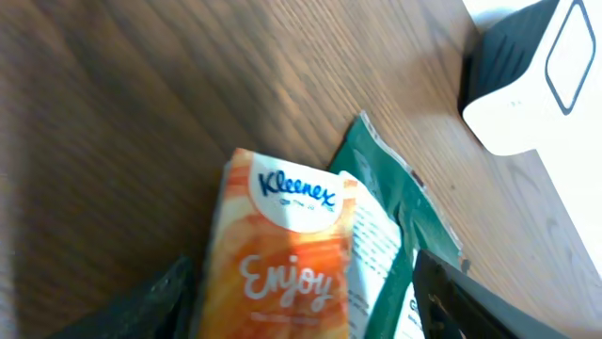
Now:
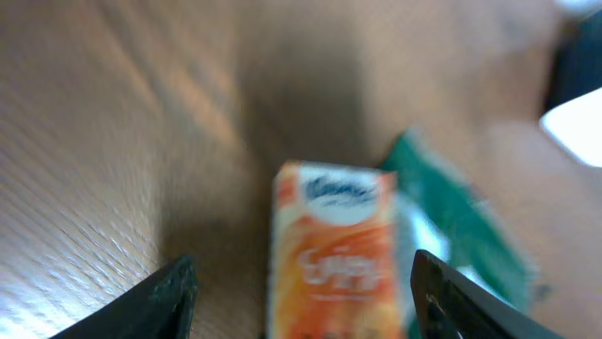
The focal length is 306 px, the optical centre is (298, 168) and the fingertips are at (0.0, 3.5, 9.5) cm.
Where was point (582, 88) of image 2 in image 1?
[490, 86]
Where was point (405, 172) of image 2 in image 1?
[360, 157]
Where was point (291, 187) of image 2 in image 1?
[242, 177]
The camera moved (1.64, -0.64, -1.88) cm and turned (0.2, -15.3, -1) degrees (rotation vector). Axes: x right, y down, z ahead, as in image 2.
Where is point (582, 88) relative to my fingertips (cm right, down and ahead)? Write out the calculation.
Match in image 1: (490, 86)
Lens distortion: small
Corrected for the turn = (490, 86) rotated by (-0.2, 15.3, 1) degrees = (632, 72)
Disparity in x = 632 - 582 = 50 px
Pixels from centre = 632 - 298 = 334 px
Depth = (focal length * move right - pixels from centre * move ahead) / disparity = (306 * 1.64 - 334 * (-1.88)) / 50 = (501.84 - (-627.92)) / 50 = 1129.76 / 50 = 22.6 cm
Right of the camera: about 21.3 cm
Down from the camera: about -6.0 cm
From the fingertips = (right, down, depth) - fingertips = (21.3, -6.0, 22.6) - (0.0, 3.5, 9.5) = (21.3, -9.5, 13.1) cm
Would the fingertips close on that exact spot? no
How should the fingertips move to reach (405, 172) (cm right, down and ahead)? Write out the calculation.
Match in image 1: (360, 157)
Lens distortion: small
Corrected for the turn = (360, 157) rotated by (-0.2, 15.3, 1) degrees = (452, 159)
Disparity in x = 452 - 405 = 47 px
Pixels from centre = 452 - 298 = 154 px
Depth = (focal length * move right - pixels from centre * move ahead) / disparity = (306 * 1.64 - 154 * (-1.88)) / 47 = (501.84 - (-289.52)) / 47 = 791.36 / 47 = 16.8 cm
Right of the camera = (x - centre x) * depth / focal length = (405 - 298) * 16.8 / 306 = 5.9 cm
Down from the camera = (y - centre y) * depth / focal length = (172 - 168) * 16.8 / 306 = 0.2 cm
From the fingertips = (right, down, depth) - fingertips = (5.9, 0.2, 16.8) - (0.0, 3.5, 9.5) = (5.9, -3.3, 7.3) cm
Would the fingertips close on that exact spot? no
